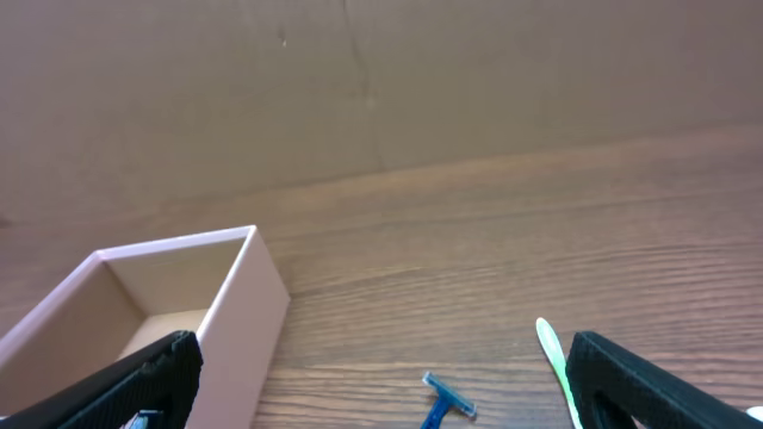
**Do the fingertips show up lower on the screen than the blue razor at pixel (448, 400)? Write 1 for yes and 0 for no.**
0.

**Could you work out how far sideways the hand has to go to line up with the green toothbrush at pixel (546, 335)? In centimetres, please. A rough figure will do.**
14 cm to the right.

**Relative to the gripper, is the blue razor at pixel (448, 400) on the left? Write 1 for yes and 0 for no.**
0

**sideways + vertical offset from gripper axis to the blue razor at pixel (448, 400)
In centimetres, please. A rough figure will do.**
5 cm to the right, 18 cm down.

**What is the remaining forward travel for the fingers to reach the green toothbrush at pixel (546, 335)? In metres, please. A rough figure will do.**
0.18 m.

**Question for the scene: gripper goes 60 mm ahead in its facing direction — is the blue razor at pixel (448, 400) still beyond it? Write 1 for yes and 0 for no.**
1

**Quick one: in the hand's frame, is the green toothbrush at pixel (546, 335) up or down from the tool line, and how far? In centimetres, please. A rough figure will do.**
16 cm down.

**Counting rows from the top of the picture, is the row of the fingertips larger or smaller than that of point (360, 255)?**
Larger.

